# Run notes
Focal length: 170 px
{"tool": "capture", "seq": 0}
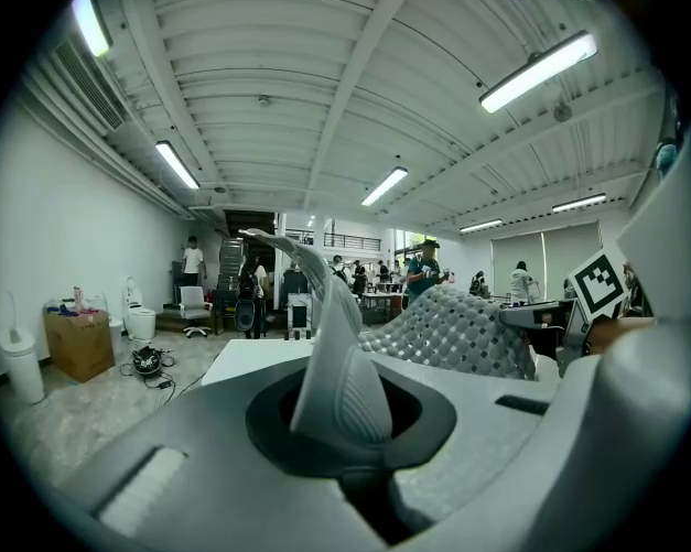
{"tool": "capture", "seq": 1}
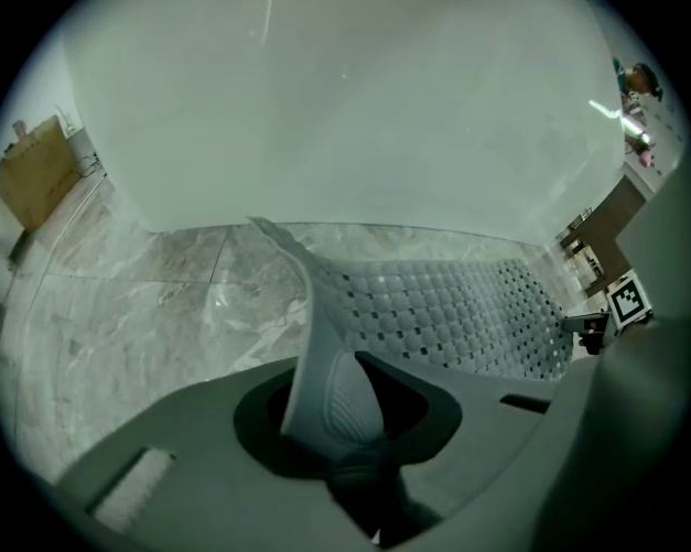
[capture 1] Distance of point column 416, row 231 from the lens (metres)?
0.30 meters
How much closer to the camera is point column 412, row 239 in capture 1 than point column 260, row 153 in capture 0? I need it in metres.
1.47 meters
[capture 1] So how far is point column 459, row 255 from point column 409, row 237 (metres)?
0.12 meters
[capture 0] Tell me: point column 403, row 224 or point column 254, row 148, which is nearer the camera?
Point column 254, row 148
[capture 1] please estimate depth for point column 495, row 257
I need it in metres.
0.33 meters
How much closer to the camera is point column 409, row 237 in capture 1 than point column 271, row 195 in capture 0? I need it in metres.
2.67 meters
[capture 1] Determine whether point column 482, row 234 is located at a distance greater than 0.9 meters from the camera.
No
